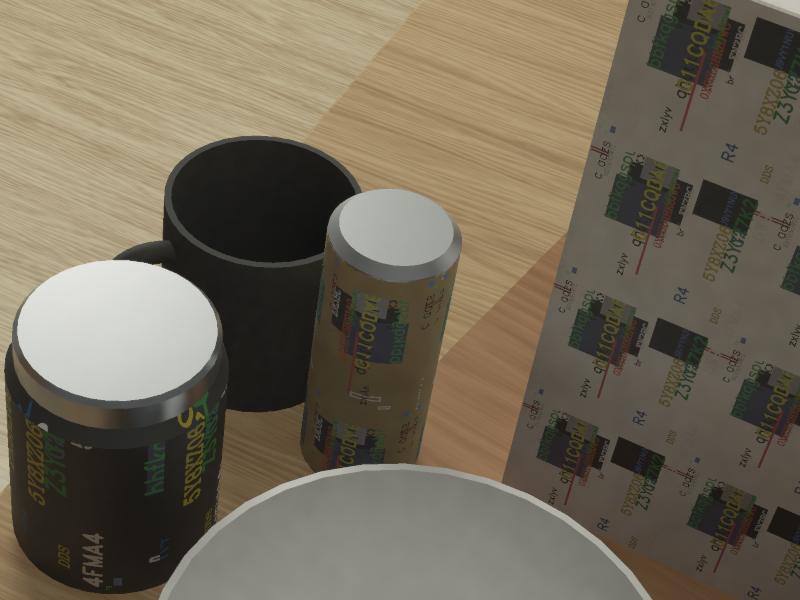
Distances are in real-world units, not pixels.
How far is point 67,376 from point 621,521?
251mm

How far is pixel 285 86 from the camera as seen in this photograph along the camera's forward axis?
77.71 inches

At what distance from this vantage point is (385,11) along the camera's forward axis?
211.2 cm

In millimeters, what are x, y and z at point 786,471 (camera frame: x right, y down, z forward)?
(151, 67, 655)

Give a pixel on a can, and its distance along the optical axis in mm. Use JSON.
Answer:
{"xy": [378, 329], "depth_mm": 653}

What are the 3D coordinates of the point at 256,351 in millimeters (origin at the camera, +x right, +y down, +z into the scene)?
(-62, 22, 725)

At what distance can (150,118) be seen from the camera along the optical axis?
74.76 inches

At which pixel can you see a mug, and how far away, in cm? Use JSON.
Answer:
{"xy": [256, 223], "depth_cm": 78.5}

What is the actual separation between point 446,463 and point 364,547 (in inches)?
3.92

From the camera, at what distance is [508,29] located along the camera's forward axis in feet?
3.268

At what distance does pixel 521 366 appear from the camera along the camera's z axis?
79.4cm

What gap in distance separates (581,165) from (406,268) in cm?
29.8

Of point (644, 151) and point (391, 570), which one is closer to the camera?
point (644, 151)

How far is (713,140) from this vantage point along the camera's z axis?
0.578 meters

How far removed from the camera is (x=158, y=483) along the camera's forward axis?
24.64 inches

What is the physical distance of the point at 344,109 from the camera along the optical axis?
92.0 cm

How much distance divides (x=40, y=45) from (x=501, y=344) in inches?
51.16

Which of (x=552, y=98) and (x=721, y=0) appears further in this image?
(x=552, y=98)

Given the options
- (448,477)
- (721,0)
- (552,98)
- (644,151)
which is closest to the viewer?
(721,0)
